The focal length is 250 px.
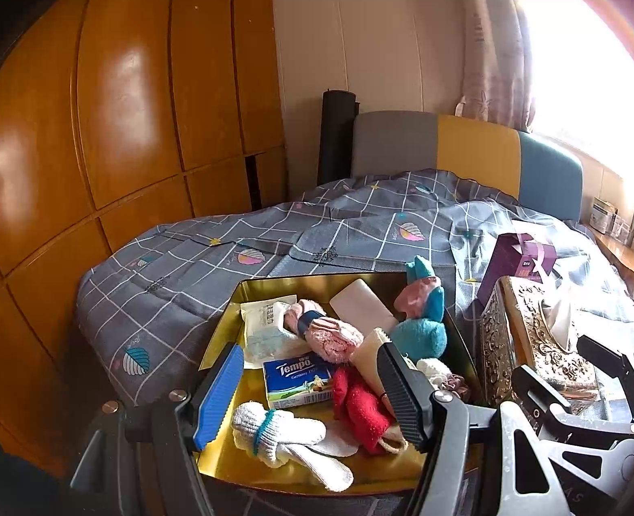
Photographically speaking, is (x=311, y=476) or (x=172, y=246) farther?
(x=172, y=246)

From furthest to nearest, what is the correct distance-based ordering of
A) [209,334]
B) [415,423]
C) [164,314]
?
[164,314] → [209,334] → [415,423]

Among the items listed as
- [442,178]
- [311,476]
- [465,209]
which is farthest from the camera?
[442,178]

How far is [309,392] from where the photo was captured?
0.711 ft

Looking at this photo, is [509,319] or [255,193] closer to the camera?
[509,319]

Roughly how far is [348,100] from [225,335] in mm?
1200

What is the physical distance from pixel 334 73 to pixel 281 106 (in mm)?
387

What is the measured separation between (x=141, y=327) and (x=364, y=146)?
1.056 meters

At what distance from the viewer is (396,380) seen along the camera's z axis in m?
0.081

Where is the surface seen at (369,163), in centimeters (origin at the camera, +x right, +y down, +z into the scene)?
(23.3, -41.9, 103.2)

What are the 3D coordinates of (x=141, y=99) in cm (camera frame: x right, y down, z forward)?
(-57.9, -55.4, 55.4)

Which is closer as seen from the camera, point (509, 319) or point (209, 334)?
point (509, 319)

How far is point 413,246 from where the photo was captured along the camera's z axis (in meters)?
0.517

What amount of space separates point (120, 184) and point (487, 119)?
4.978 ft

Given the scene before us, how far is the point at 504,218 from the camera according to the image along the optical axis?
0.622 meters

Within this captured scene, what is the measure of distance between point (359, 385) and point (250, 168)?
1190 mm

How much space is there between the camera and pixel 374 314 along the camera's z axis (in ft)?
0.988

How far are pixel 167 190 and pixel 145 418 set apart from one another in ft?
3.035

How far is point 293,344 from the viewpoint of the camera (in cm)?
27.4

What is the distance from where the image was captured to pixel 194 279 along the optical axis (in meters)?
0.462

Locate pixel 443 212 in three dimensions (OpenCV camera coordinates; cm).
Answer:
(32.9, -12.2, 58.3)

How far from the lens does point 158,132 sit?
0.671 metres

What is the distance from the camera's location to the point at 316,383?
0.224 m
